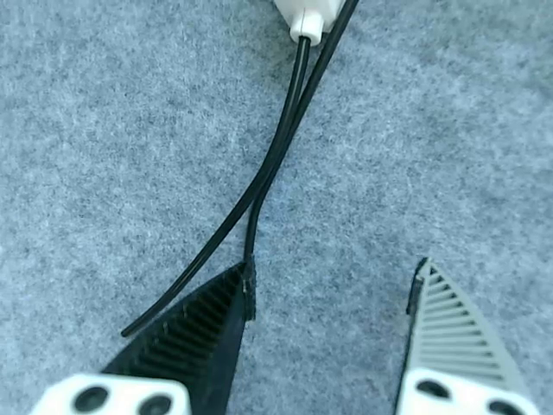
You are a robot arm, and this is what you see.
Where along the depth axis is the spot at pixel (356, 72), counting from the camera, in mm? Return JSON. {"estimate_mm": 133}
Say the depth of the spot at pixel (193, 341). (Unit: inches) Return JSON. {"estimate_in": 3.6}
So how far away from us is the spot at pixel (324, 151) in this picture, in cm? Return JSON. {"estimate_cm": 13.5}
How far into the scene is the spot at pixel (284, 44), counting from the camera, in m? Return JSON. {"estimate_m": 0.139}
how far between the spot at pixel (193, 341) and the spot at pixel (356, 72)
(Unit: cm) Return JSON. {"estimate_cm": 9.9}
